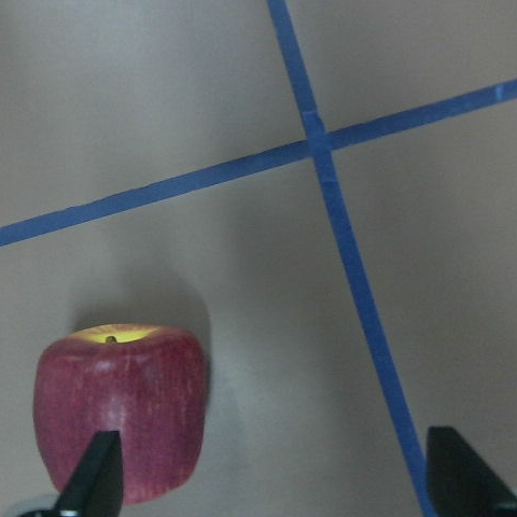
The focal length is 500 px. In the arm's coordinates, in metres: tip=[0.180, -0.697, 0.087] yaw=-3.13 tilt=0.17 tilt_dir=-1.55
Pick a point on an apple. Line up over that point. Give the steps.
Apple: pixel (129, 379)
Where the gripper would land: (259, 384)
Offset right in the picture ~ -0.054 m
Offset up in the picture ~ 0.014 m
Picture right, in the arm's axes = (cos(yaw), sin(yaw)) = (cos(-3.13), sin(-3.13)) = (-1.000, -0.012)
Picture up, in the arm's axes = (-sin(yaw), cos(yaw)) = (0.012, -1.000)
Move = offset right * picture right + offset up * picture up = -0.054 * (-1.000, -0.012) + 0.014 * (0.012, -1.000) = (0.054, -0.013) m
New position = tip + move = (0.180, -0.697) + (0.054, -0.013) = (0.234, -0.710) m
Length of the move = sqrt(0.054**2 + (-0.013)**2) = 0.056 m
Lined up before moving (within 0.02 m)? 0.056 >= 0.02, so no
